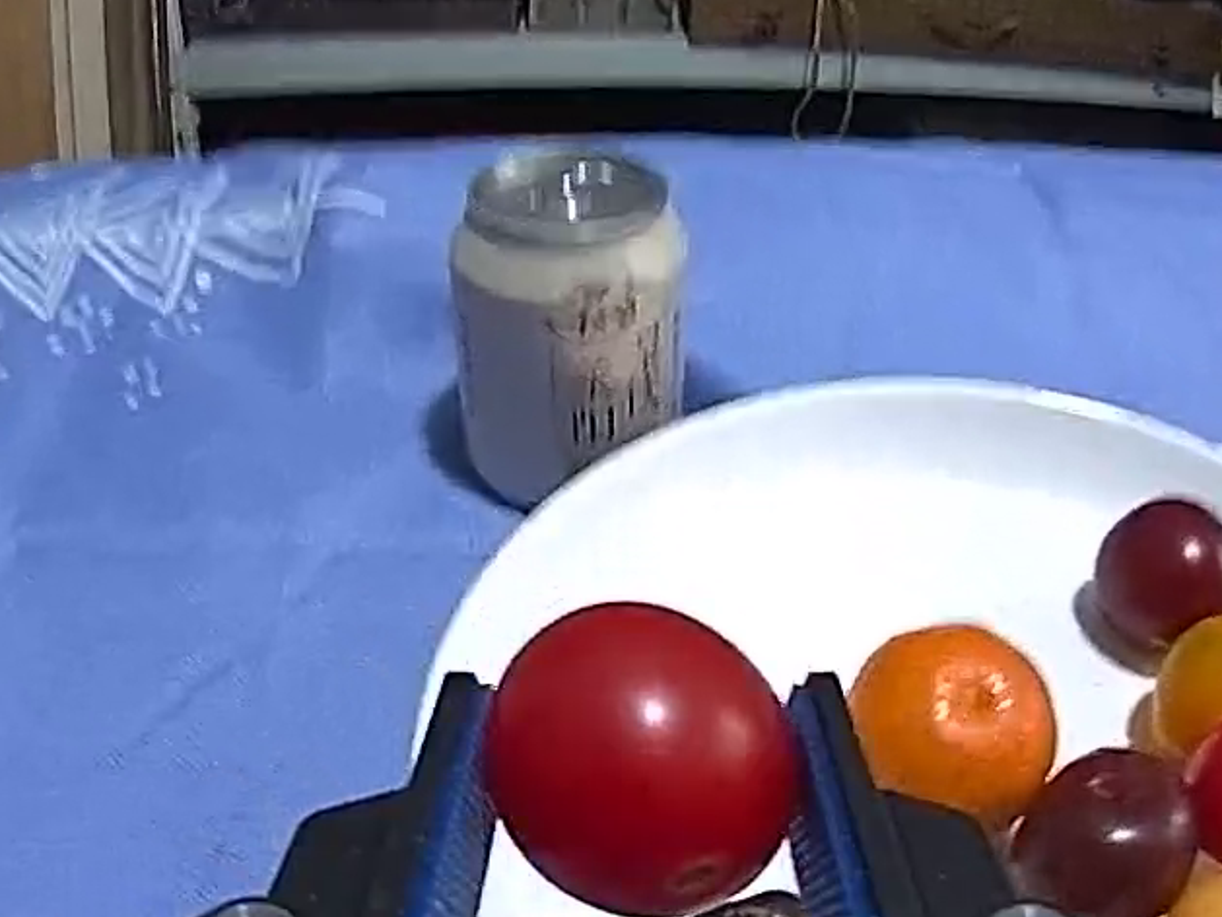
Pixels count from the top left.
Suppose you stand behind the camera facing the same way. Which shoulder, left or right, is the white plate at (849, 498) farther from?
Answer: left
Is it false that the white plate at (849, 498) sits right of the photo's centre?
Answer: no
